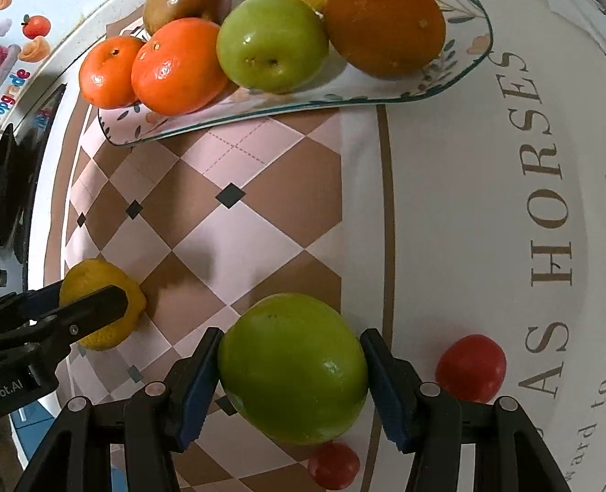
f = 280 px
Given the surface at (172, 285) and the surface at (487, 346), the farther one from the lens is the surface at (172, 285).
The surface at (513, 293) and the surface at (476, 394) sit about 5 cm from each other.
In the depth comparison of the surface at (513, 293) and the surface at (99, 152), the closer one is the surface at (513, 293).
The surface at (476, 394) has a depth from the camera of 9 cm.
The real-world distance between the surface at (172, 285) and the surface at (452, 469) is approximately 17 cm.
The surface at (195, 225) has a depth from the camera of 16 cm.
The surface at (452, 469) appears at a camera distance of 4 cm.
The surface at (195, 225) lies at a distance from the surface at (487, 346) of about 16 cm.
